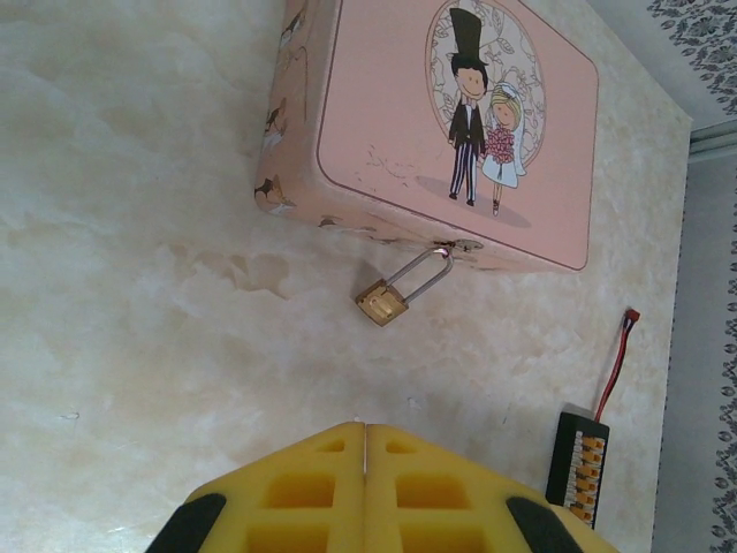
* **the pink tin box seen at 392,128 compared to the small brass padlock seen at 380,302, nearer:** The pink tin box.
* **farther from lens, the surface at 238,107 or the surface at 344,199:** The surface at 238,107.
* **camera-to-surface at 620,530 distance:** 526 millimetres.
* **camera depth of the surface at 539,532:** 56 millimetres.
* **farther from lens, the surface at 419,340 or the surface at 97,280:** The surface at 419,340.
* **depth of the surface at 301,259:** 308 millimetres.
